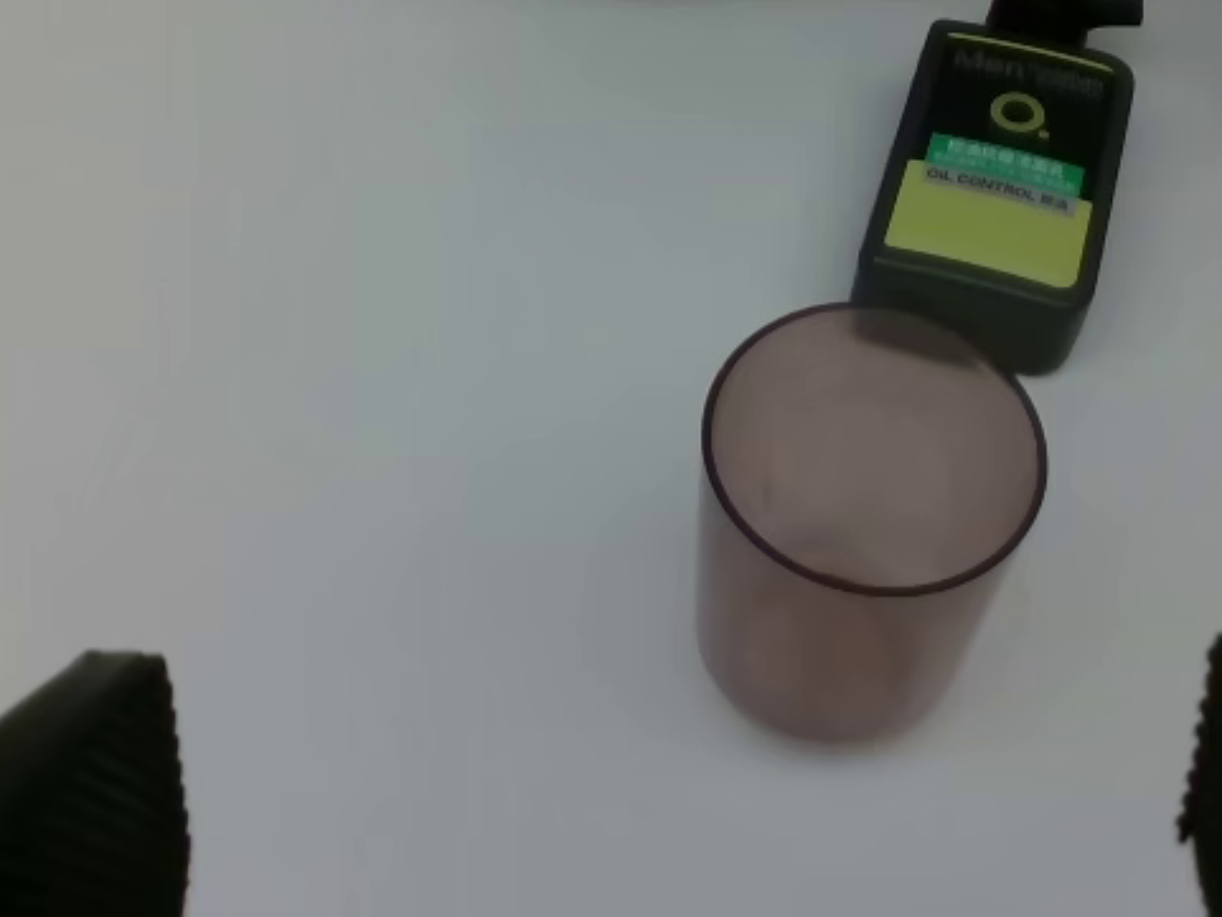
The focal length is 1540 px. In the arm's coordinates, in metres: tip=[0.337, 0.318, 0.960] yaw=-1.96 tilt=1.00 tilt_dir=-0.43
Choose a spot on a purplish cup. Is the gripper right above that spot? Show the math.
Purplish cup: pixel (865, 549)
Where the gripper would land: below the picture
Gap right in the picture ~ 0.068 m
Gap up in the picture ~ 0.126 m
Picture right, in the arm's axes = (cos(yaw), sin(yaw)) = (cos(-1.96), sin(-1.96)) = (-0.379, -0.925)
Picture up, in the arm's axes = (-sin(yaw), cos(yaw)) = (0.925, -0.379)
Move = gap right * picture right + gap up * picture up = 0.068 * (-0.379, -0.925) + 0.126 * (0.925, -0.379) = (0.091, -0.111) m
New position = tip + move = (0.337, 0.318) + (0.091, -0.111) = (0.428, 0.207) m
Length of the move = sqrt(0.091**2 + (-0.111)**2) = 0.144 m
Lined up (within 0.02 m)? 0.144 >= 0.02, so no
